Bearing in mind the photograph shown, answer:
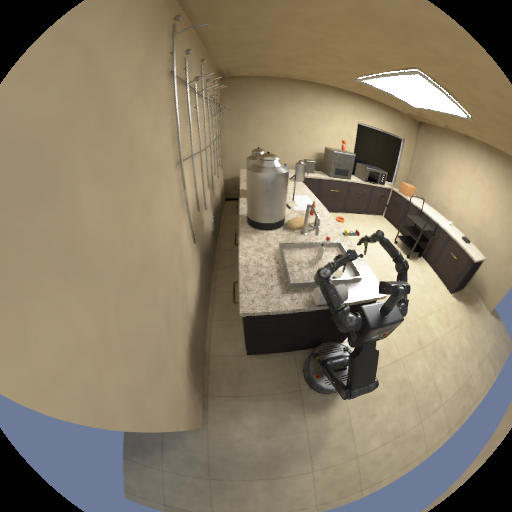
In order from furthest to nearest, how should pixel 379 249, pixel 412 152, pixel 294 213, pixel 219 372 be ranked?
pixel 412 152, pixel 379 249, pixel 294 213, pixel 219 372

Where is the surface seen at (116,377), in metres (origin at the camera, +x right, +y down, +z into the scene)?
(-0.493, 0.430, 0.424)

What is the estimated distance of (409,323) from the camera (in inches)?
74.11

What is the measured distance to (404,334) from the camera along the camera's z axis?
177.2cm

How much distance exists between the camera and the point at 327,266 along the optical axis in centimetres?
107.3

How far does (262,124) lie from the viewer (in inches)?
137.32

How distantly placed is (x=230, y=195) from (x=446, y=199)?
598.4cm

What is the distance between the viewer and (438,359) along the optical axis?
1.353 metres

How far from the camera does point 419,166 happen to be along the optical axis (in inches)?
142.60

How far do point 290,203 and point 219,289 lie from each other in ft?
4.982

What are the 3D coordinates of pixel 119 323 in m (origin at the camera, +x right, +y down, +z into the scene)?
(-0.506, 0.250, 0.528)

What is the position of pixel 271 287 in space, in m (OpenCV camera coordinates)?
(0.112, 0.228, 1.329)

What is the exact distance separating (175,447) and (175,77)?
9.658 ft

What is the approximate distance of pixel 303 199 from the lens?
8.418 feet

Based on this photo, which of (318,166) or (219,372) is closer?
(219,372)

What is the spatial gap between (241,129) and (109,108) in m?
3.951

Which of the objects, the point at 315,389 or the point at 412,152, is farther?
the point at 412,152

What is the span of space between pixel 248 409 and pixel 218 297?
4.668 ft

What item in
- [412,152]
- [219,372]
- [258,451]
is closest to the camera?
[258,451]

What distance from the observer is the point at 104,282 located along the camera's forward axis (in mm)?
475

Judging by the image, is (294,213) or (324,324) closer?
(324,324)

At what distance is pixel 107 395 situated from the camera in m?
0.343

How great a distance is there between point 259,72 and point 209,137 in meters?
2.109
